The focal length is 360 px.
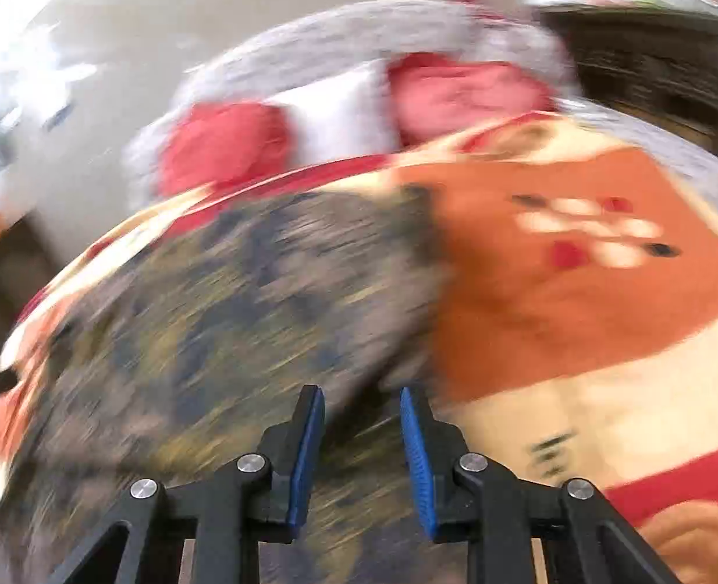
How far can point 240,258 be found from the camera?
290 millimetres

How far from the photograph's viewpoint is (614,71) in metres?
0.700

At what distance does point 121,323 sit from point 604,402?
417mm

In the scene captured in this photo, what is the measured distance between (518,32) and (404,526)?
1.107 metres

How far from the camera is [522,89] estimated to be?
0.655m

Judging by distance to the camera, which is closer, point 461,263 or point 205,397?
point 205,397

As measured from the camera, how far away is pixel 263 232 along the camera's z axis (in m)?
0.297

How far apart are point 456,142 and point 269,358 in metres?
0.419

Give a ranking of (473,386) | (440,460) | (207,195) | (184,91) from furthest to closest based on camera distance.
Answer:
(184,91) > (207,195) > (473,386) > (440,460)

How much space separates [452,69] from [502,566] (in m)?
0.944

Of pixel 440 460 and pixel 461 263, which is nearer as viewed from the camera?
pixel 440 460

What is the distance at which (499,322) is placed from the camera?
22.6cm

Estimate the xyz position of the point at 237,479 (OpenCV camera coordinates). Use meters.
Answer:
(-0.027, 0.041, 0.069)

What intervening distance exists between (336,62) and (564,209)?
755mm

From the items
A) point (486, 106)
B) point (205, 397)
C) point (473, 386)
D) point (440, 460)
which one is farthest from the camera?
point (486, 106)

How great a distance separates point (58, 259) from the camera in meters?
1.382

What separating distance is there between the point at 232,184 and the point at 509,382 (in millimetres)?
497

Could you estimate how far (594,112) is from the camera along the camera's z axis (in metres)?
0.667

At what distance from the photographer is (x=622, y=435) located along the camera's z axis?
0.157 m

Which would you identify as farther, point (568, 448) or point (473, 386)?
point (473, 386)

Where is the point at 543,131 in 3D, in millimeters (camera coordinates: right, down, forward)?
(238, -211, 389)

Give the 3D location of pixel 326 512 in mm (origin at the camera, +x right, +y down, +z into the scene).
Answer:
(-16, 105, 148)

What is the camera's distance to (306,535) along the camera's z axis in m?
0.139
